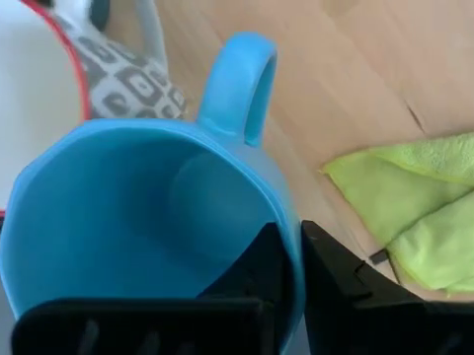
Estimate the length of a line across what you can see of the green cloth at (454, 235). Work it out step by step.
Actual size ≈ 15.6 cm
Opposite edges: (440, 139), (463, 290)
Size in pixels = √((463 − 440)² + (290 − 139)²) = 153 px
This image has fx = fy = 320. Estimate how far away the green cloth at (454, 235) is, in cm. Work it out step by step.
Depth = focal length × actual size ÷ size in pixels = 320 × 15.6 ÷ 153 = 32.6 cm
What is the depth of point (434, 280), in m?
0.325
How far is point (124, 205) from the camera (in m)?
0.131
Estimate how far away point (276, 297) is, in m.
0.061
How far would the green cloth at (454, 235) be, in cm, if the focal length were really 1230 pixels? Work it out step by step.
Depth = focal length × actual size ÷ size in pixels = 1230 × 15.6 ÷ 153 = 125.4 cm
